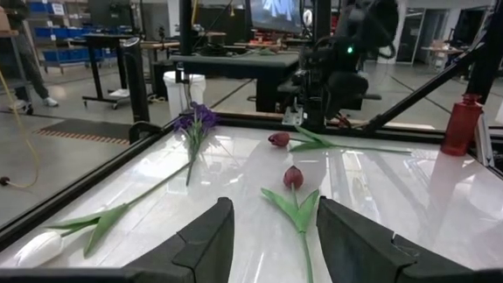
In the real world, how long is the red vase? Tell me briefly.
Maybe 0.138 m.
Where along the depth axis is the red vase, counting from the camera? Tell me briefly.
It's 0.625 m away.
